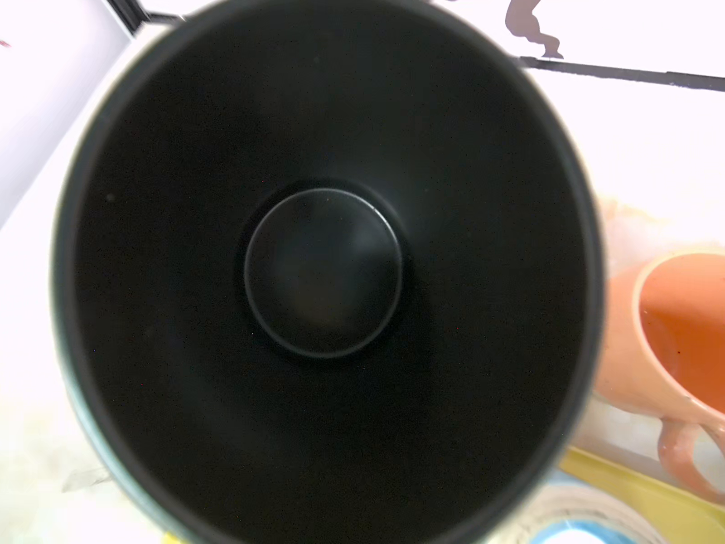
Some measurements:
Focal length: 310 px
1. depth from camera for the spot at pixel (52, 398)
27.7 centimetres, roughly.
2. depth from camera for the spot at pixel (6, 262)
32.5 centimetres, roughly.
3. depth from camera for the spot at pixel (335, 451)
7.1 centimetres, roughly.
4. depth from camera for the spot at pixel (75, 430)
26.8 centimetres, roughly.
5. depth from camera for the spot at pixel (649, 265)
19.4 centimetres, roughly.
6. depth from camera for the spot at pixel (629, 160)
32.0 centimetres, roughly.
